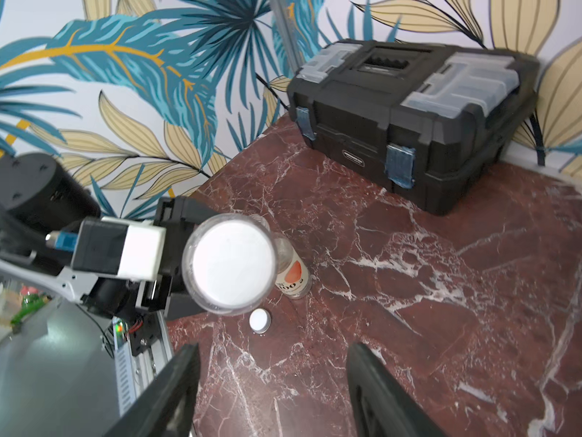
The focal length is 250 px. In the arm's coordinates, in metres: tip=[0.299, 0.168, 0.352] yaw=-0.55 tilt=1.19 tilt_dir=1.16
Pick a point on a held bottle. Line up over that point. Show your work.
Held bottle: pixel (227, 308)
Where the gripper would land: (351, 414)
Offset right in the picture ≈ -0.022 m
Offset up in the picture ≈ 0.019 m
Picture right, in the arm's axes = (cos(yaw), sin(yaw)) = (cos(-0.55), sin(-0.55)) = (0.853, -0.523)
Picture up, in the arm's axes = (-sin(yaw), cos(yaw)) = (0.523, 0.853)
Move = offset right * picture right + offset up * picture up = -0.022 * (0.853, -0.523) + 0.019 * (0.523, 0.853) = (-0.009, 0.028) m
New position = tip + move = (0.299, 0.168) + (-0.009, 0.028) = (0.290, 0.196) m
Length of the move = sqrt((-0.009)^2 + 0.028^2) = 0.029 m
Lined up already (within 0.02 m)? 0.029 >= 0.02, so no
